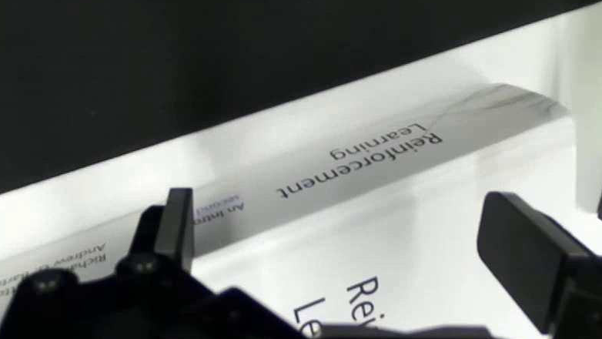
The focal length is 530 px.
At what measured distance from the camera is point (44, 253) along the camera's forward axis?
17.3 cm

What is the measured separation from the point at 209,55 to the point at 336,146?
0.060 metres

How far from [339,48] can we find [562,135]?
0.272 ft

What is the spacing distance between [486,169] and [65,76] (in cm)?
14.3

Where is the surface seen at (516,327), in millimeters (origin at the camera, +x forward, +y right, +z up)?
(233, 87, -64)

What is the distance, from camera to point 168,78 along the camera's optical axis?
169mm

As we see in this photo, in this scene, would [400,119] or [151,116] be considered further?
[400,119]

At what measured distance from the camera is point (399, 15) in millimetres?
192

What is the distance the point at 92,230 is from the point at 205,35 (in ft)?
0.259

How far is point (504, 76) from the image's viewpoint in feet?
0.727

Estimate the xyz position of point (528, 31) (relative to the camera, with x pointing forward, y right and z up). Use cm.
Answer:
(21.6, 8.7, 5.4)

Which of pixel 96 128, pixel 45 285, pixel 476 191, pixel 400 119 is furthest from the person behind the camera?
pixel 400 119

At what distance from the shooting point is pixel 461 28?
20.4 cm

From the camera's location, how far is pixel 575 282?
0.372 ft

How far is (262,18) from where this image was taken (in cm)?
17.3

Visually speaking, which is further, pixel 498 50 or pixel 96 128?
pixel 498 50

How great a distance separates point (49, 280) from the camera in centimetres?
10.1

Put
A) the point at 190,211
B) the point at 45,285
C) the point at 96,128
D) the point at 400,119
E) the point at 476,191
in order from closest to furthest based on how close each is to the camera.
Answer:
1. the point at 45,285
2. the point at 190,211
3. the point at 96,128
4. the point at 476,191
5. the point at 400,119

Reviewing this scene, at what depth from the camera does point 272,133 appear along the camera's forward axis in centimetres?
19.3

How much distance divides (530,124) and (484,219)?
4.8 cm

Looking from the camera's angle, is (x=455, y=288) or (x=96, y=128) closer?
(x=96, y=128)

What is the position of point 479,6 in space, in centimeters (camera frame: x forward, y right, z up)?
(20.2, 6.5, 6.0)
